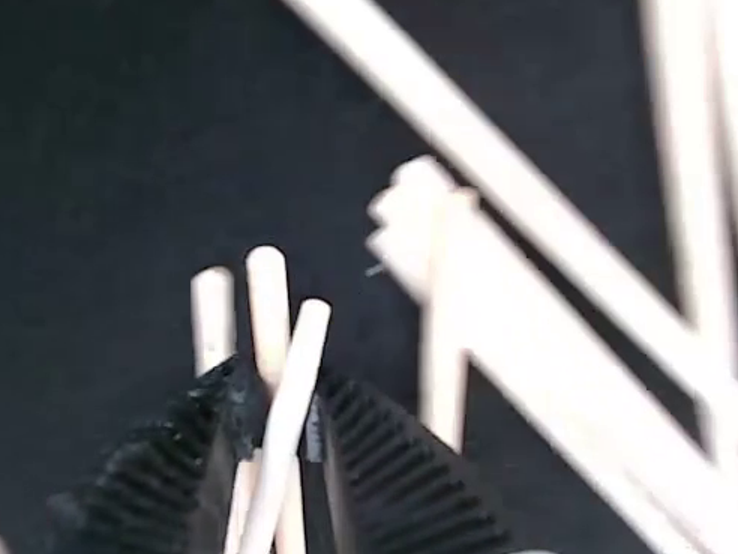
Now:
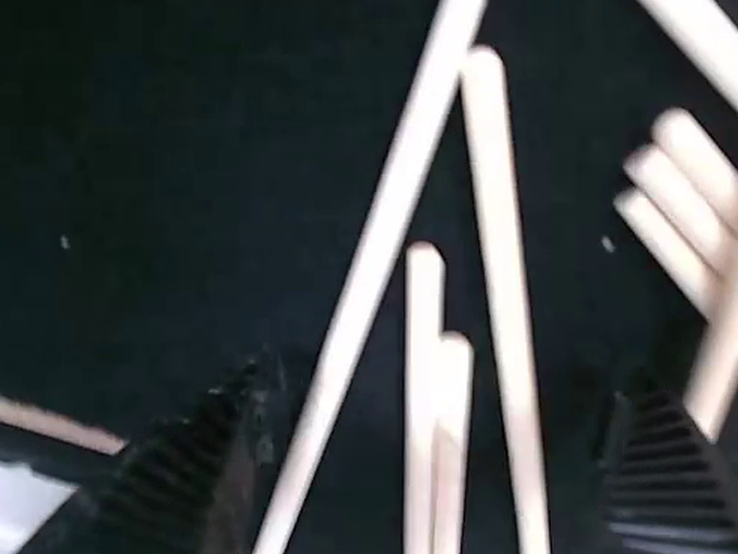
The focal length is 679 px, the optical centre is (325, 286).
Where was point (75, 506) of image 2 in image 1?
on the gripper
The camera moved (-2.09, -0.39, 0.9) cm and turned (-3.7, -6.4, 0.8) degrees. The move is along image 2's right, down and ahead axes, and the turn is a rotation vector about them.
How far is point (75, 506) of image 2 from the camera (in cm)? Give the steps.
In image 1: it moves with the camera, so can't triangulate
Depth by eye ~ 9.0 cm
